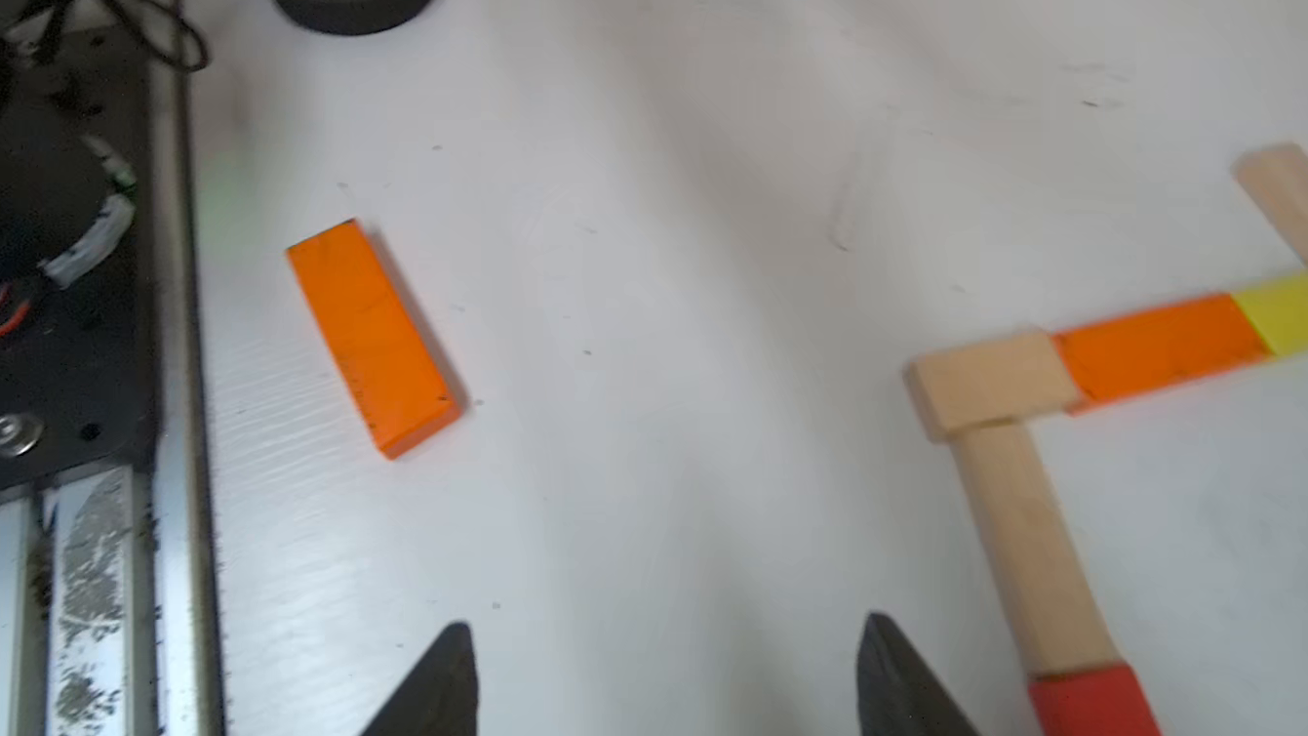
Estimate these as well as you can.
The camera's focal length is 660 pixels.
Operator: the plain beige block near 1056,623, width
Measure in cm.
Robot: 2.9 cm
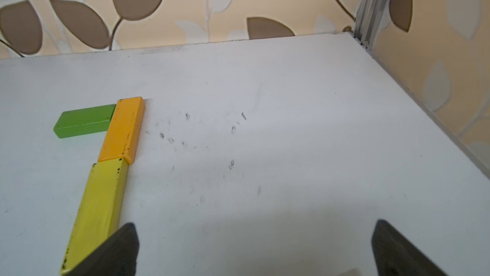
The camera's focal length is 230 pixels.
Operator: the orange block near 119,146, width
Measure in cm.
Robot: 3.5 cm
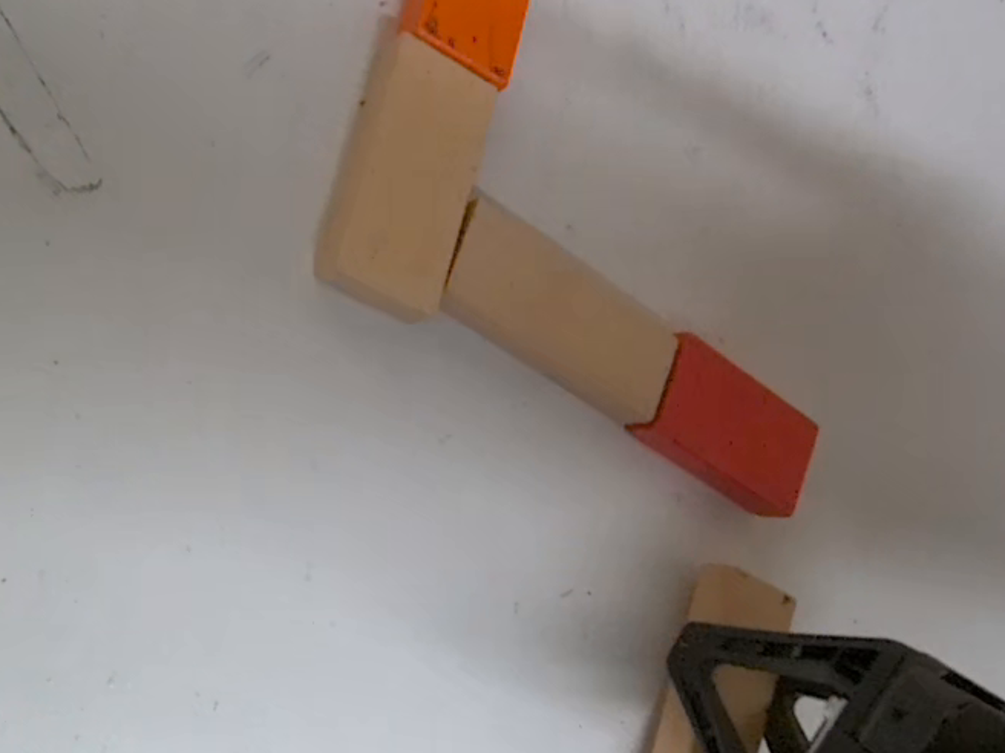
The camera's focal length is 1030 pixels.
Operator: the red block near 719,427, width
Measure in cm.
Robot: 3.4 cm
